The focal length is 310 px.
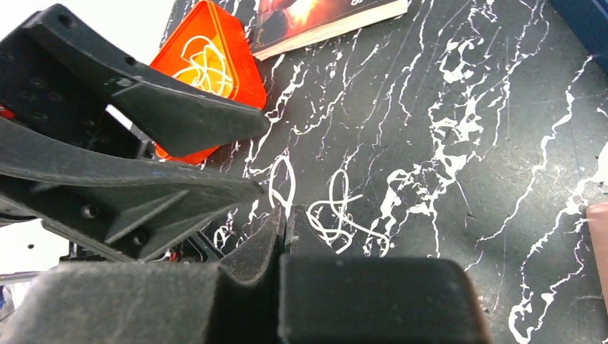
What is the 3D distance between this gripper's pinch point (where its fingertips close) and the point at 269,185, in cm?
26.1

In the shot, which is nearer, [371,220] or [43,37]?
[43,37]

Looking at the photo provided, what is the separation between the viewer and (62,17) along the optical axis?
15.2 centimetres

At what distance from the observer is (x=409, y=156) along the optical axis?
304mm

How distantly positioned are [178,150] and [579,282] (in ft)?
0.973

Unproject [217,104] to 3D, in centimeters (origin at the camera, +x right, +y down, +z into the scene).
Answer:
(-5.0, -4.0, 17.8)

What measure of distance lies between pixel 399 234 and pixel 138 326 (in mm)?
295

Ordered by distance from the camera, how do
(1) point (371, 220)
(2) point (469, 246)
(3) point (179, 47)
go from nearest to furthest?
1. (2) point (469, 246)
2. (1) point (371, 220)
3. (3) point (179, 47)

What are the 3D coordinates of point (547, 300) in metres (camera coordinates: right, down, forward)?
(0.182, 0.094, 0.230)

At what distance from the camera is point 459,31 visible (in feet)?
0.952

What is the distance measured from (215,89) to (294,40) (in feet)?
0.545

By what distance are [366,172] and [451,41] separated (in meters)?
0.149

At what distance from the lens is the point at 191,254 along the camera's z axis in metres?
0.479

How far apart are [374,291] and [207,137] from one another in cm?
18.3

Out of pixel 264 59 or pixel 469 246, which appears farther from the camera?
pixel 264 59

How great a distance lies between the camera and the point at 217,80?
1.605 ft

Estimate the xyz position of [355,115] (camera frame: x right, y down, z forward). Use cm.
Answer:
(5.6, -6.7, 34.4)

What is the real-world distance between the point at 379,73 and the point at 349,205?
14.6 centimetres

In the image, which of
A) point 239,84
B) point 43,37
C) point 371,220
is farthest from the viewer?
point 239,84

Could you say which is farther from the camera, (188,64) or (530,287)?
(188,64)

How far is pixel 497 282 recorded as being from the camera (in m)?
0.250

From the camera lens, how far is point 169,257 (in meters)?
0.499

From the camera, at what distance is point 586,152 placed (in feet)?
0.746

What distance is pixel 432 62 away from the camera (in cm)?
30.2

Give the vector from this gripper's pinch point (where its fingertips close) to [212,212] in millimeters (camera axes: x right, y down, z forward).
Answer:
(-40, 2, 14)

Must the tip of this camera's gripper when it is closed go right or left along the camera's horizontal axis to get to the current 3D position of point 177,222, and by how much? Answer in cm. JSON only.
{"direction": "left", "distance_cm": 6.1}

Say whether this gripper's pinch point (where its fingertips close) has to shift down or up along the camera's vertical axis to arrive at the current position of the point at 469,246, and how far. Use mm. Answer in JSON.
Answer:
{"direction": "down", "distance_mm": 44}
